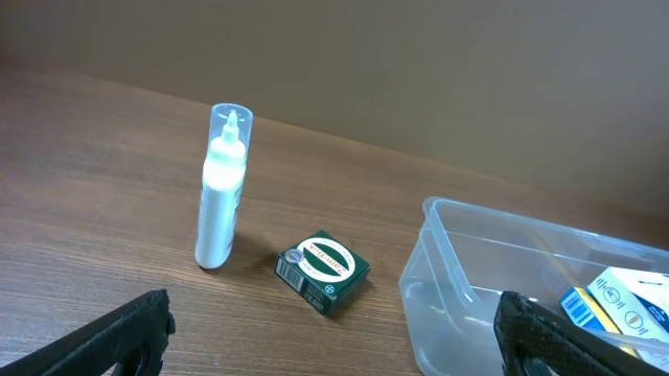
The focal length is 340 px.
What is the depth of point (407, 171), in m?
0.57
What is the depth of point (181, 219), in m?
0.34
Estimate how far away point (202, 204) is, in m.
0.26
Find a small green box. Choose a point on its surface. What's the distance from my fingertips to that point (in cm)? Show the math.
Where the fingertips would meet: at (331, 308), depth ≈ 9.5 cm
Small green box: at (321, 269), depth ≈ 29.7 cm
Forward = object depth - fingertip depth = 29.7 - 9.5 = 20.2 cm
Right of the fingertips ≈ -1.1 cm
Down from the fingertips ≈ 3.7 cm
Total distance = sqrt(forward^2 + right^2 + down^2) = sqrt(20.2^2 + (-1.1)^2 + 3.7^2) = 20.6 cm
